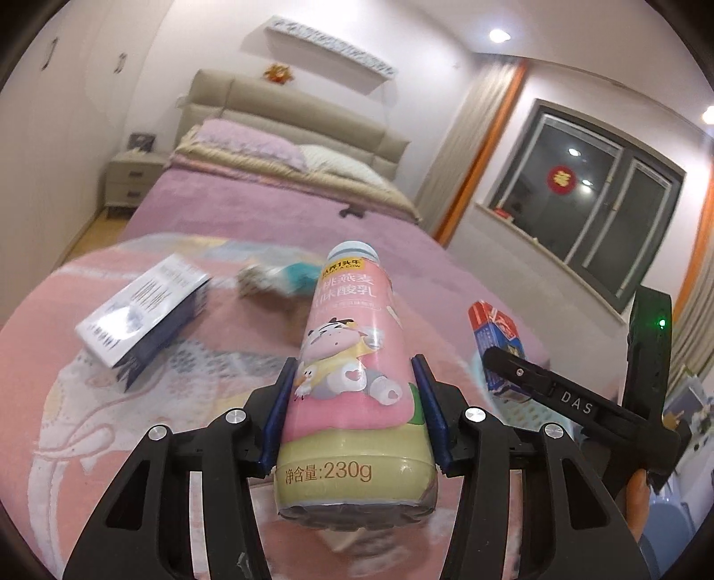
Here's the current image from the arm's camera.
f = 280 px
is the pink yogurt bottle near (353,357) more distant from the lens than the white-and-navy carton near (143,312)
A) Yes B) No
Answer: B)
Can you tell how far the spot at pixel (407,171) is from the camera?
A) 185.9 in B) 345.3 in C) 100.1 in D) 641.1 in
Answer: C)
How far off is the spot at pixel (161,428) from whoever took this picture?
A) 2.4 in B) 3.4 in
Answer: A)
